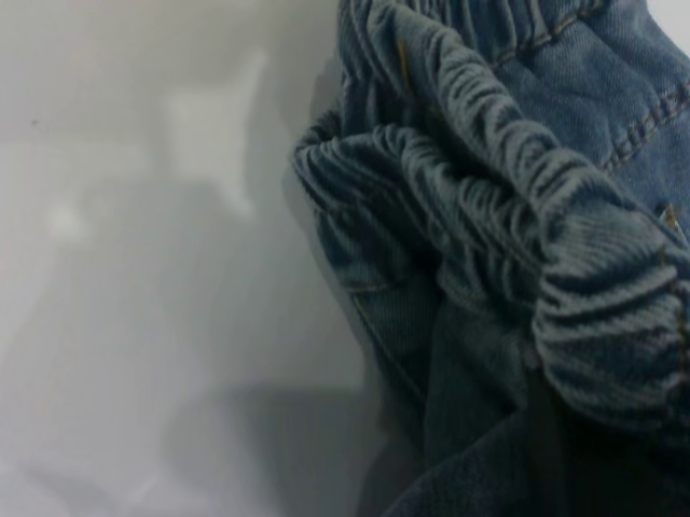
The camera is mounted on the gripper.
In this image, the depth of the counter at (151, 269) is roughly 15 centimetres.
In this image, the depth of the spot at (53, 260) is roughly 14 centimetres.
In this image, the depth of the spot at (149, 207) is roughly 15 centimetres.
In this image, the depth of the spot at (175, 59) is roughly 15 centimetres.
